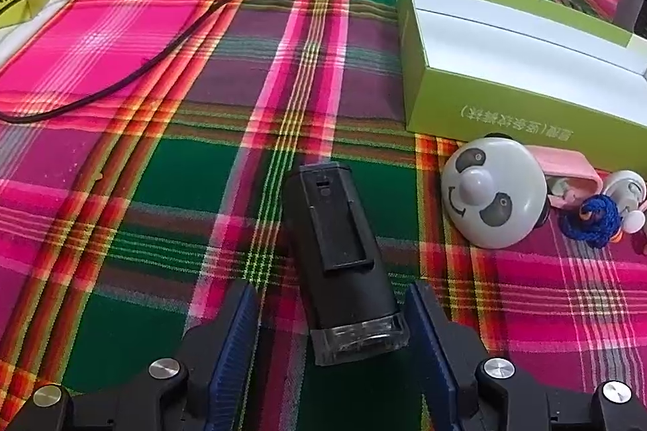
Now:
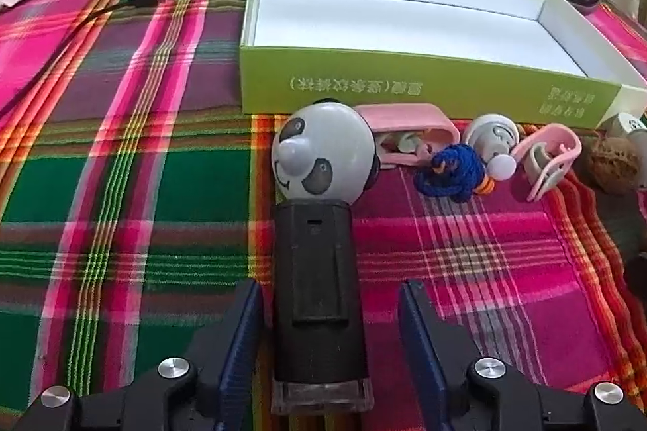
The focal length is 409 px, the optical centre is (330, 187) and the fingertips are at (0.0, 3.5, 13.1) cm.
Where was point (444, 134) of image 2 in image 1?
[590, 183]
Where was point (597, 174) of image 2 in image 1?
out of view
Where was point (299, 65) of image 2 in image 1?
[474, 95]
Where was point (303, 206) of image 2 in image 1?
[476, 235]
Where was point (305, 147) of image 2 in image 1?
[488, 180]
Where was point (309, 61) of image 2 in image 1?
[483, 93]
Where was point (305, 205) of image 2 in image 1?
[478, 234]
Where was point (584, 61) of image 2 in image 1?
out of view
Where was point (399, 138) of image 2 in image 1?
[554, 182]
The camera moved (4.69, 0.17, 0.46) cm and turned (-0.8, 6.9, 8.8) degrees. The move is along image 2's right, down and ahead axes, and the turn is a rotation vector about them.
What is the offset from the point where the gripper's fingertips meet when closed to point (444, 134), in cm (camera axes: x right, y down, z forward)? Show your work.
Same point in image 1: (590, 183)
Lens distortion: too large to triangulate
Depth ≈ 16.3 cm
Right of the camera ≈ 4.7 cm
Down from the camera ≈ -2.2 cm
Offset = (right, down, depth) - fingertips = (4.7, -2.2, 16.3) - (0.0, 3.5, 13.1) = (4.7, -5.7, 3.2) cm
Between the fingers? no
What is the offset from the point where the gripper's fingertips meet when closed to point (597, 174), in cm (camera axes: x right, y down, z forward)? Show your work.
Same point in image 1: out of view, so can't triangulate
Depth ≈ 16.5 cm
Right of the camera ≈ 12.7 cm
Down from the camera ≈ -0.6 cm
Offset = (right, down, depth) - fingertips = (12.7, -0.6, 16.5) - (0.0, 3.5, 13.1) = (12.7, -4.1, 3.4) cm
Between the fingers? no
